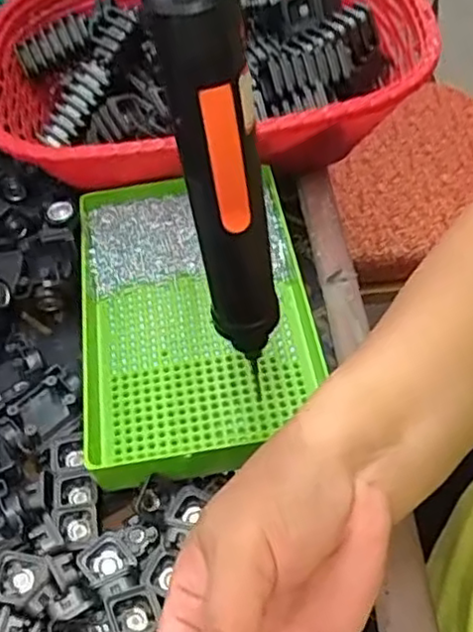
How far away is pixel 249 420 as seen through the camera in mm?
422

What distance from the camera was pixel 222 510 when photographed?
26.4 centimetres

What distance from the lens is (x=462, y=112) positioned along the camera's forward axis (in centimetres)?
109.7

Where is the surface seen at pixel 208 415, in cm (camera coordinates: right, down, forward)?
(-1.8, 6.3, 42.7)

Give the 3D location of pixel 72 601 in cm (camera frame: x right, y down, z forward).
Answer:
(-8.5, 14.9, 34.2)

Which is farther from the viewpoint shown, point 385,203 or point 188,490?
point 385,203

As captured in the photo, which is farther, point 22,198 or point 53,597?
point 22,198

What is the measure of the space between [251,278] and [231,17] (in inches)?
4.67

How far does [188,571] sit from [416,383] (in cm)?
13.1

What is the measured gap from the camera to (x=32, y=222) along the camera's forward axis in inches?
21.62

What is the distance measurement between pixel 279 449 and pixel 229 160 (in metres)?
0.116

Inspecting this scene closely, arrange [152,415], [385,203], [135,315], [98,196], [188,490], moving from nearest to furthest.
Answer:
1. [188,490]
2. [152,415]
3. [135,315]
4. [98,196]
5. [385,203]

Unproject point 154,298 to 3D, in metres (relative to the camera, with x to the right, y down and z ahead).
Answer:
(-0.059, -0.012, 0.495)

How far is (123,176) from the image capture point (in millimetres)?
519

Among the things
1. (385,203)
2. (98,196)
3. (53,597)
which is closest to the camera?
(53,597)

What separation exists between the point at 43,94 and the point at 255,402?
350mm

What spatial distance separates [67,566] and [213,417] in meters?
0.125

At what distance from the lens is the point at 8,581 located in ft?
1.179

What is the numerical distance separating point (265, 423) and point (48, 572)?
154 mm

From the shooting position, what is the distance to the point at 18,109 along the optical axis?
58.0cm

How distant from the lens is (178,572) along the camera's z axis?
0.278 meters

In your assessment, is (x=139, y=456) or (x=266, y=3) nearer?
(x=139, y=456)

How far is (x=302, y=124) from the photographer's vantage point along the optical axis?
0.490 meters
